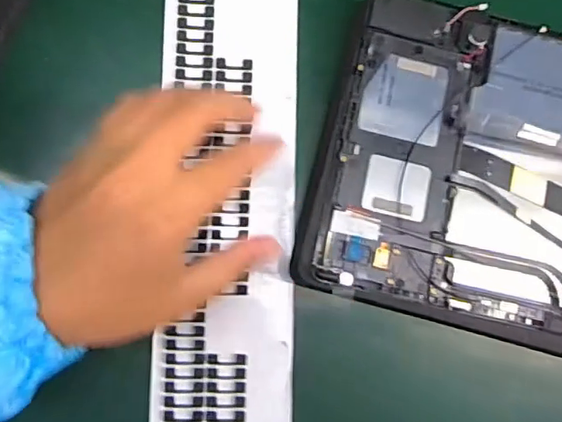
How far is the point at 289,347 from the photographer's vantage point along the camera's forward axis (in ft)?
0.876

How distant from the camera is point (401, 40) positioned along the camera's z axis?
26.5 centimetres

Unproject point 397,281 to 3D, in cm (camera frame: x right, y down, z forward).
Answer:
(5.5, 3.3, 25.5)

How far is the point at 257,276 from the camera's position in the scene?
268 mm

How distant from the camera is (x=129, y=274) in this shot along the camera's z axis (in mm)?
186

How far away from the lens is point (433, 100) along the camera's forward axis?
267mm

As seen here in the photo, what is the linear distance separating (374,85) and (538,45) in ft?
0.291

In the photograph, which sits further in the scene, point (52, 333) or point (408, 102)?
point (408, 102)

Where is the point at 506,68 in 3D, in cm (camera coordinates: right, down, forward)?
(11.3, -7.2, 27.4)

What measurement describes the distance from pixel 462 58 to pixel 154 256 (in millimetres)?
185

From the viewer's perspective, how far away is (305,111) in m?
0.279

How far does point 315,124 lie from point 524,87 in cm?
10.6

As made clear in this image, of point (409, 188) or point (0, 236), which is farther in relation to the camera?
point (409, 188)

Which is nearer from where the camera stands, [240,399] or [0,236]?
[0,236]

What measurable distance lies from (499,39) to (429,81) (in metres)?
0.043

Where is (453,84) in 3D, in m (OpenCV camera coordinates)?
(0.085, -0.063, 0.269)

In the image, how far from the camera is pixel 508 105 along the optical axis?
0.899ft

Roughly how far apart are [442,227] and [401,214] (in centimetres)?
2.2

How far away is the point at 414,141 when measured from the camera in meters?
0.260

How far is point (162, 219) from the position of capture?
0.598 ft

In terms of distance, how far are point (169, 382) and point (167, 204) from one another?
11.4 centimetres
